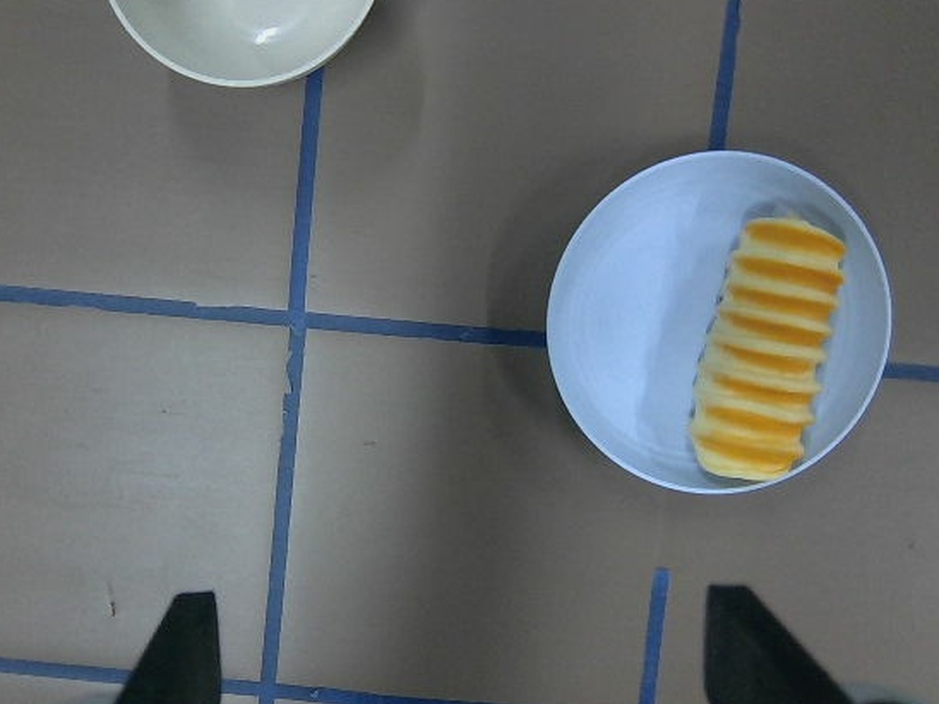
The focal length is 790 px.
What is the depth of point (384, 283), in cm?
48.6
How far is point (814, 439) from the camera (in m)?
0.466
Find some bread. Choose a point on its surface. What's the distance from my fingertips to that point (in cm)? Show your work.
Where the fingertips would meet: pixel (456, 604), depth ≈ 16.0 cm
Bread: pixel (758, 386), depth ≈ 44.1 cm
Ahead = object depth − fingertip depth = 44.1 − 16.0 = 28.1 cm
Right of the fingertips ≈ 18.9 cm
Down from the fingertips ≈ -2.1 cm
Distance = √(ahead² + right² + down²) = √(28.1² + 18.9² + (-2.1)²) = 33.9 cm
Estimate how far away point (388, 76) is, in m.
0.475
